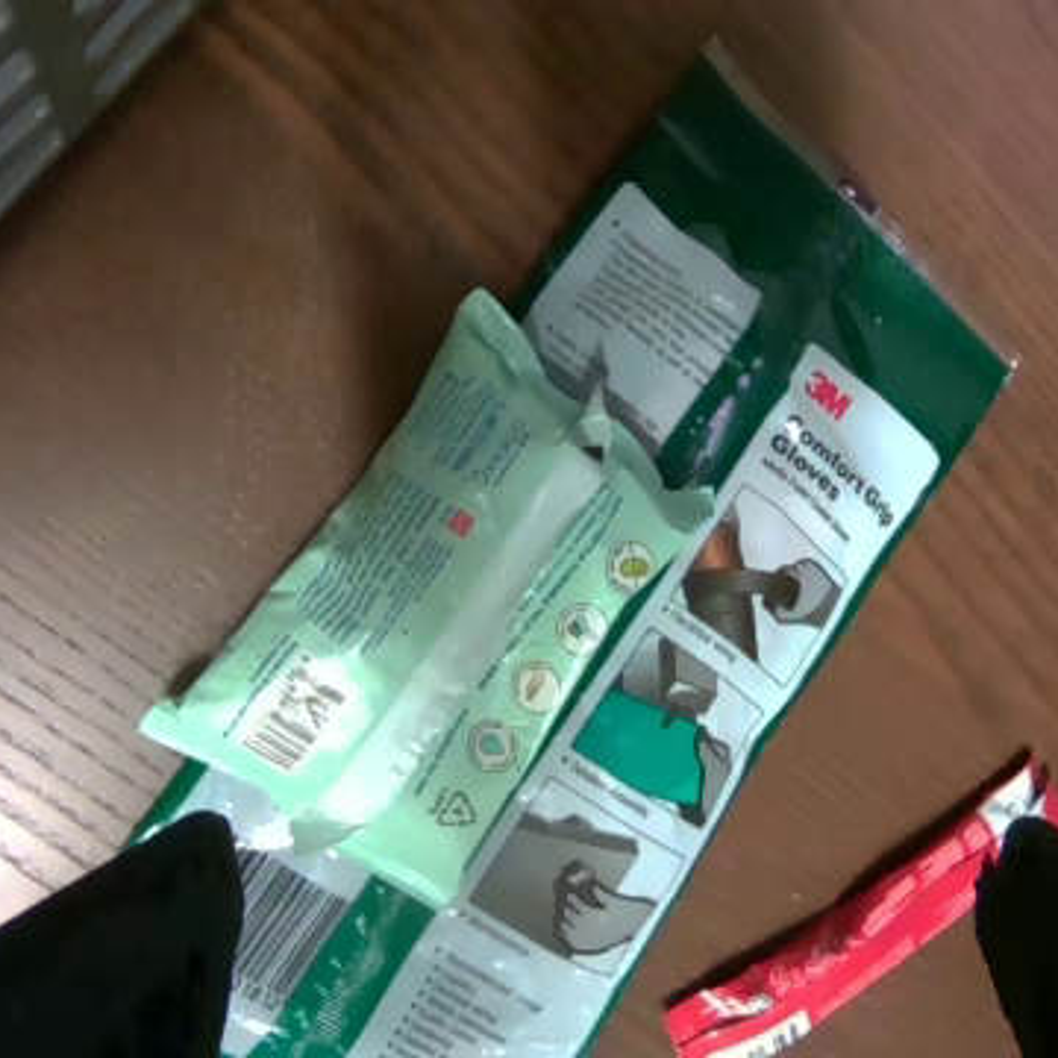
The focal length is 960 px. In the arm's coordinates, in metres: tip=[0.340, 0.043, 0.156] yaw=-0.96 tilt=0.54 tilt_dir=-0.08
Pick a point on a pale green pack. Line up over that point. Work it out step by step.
Pale green pack: pixel (374, 703)
Going straight down, the gripper lands at: (395, 653)
Gap right in the picture ~ -0.004 m
Gap up in the picture ~ -0.012 m
Picture right, in the arm's axes = (cos(yaw), sin(yaw)) = (cos(-0.96), sin(-0.96)) = (0.574, -0.819)
Picture up, in the arm's axes = (-sin(yaw), cos(yaw)) = (0.819, 0.574)
Move = gap right * picture right + gap up * picture up = -0.004 * (0.574, -0.819) + (-0.012) * (0.819, 0.574) = (-0.012, -0.004) m
Goal = tip + move = (0.340, 0.043) + (-0.012, -0.004) = (0.328, 0.039) m
Distance to move = sqrt((-0.012)**2 + (-0.004)**2) = 0.013 m
Already lined up (within 0.02 m)? 0.013 < 0.02, so yes
